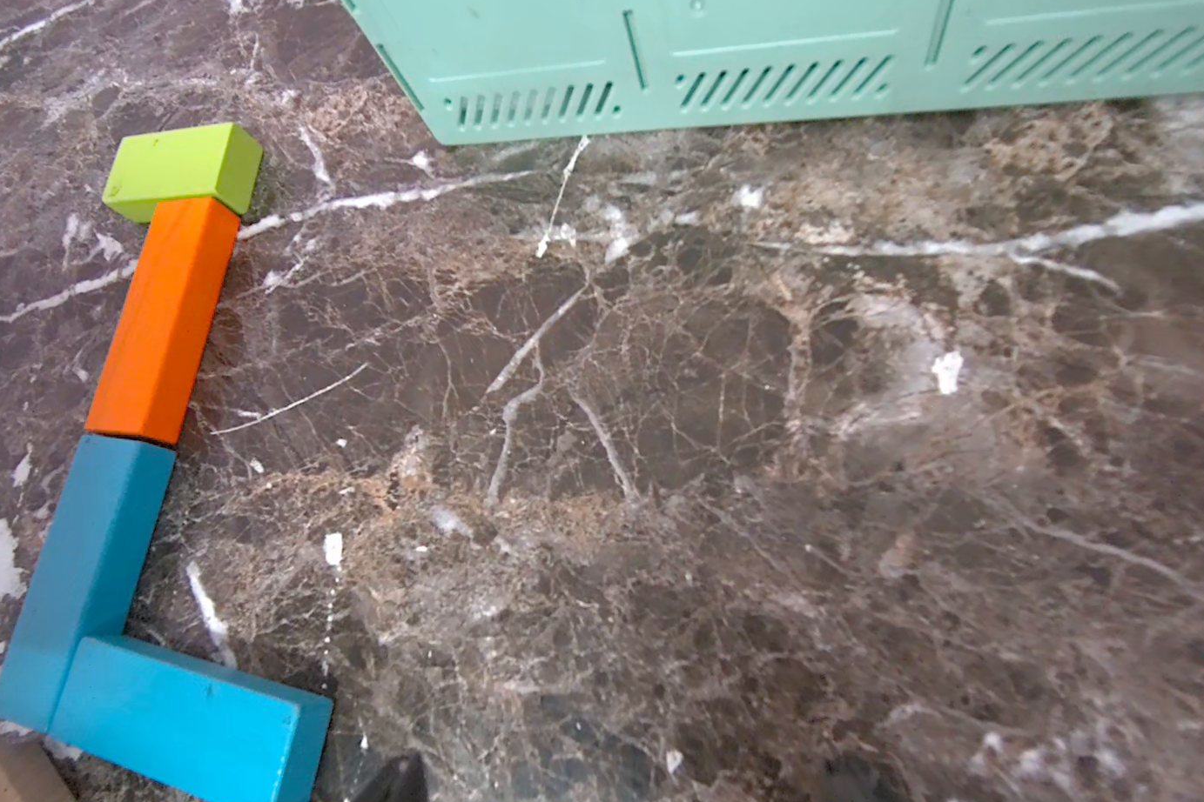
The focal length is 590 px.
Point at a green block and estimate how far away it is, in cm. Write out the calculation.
Pixel: (182, 171)
Opposite edges: (109, 178), (260, 168)
Span in pixels = sqrt((260 - 109)^2 + (178 - 168)^2) = 151 px
True span ≈ 6.4 cm
Distance = focal length * true span / span in pixels = 590 * 6.4 / 151 = 25.0 cm
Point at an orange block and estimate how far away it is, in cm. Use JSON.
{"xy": [162, 317], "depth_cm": 21.3}
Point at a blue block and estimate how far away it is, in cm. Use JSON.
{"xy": [97, 548], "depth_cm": 19.5}
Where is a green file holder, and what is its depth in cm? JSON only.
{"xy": [874, 23], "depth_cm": 15.1}
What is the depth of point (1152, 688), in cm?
12.9
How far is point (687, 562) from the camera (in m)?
0.161
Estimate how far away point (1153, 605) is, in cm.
13.3
